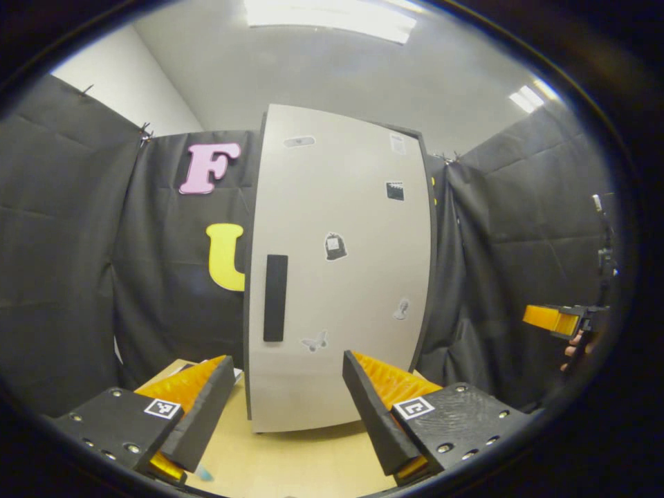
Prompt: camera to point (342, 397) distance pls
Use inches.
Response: 16.5 inches

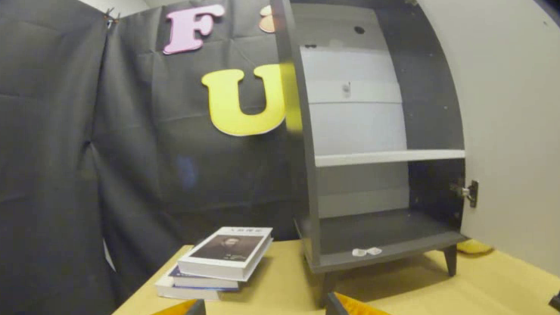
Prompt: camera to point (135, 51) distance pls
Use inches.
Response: 35.2 inches

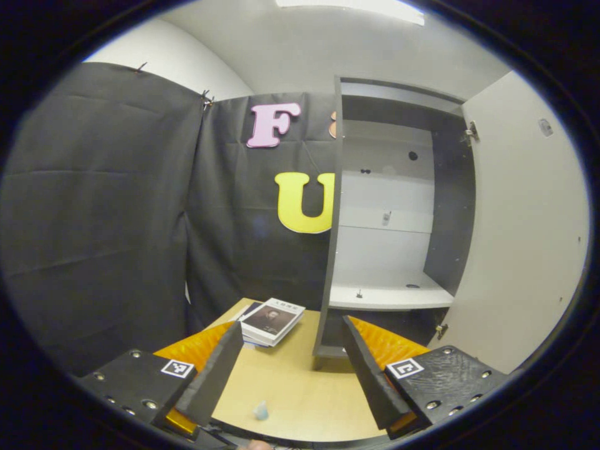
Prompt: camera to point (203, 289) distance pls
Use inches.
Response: 39.9 inches

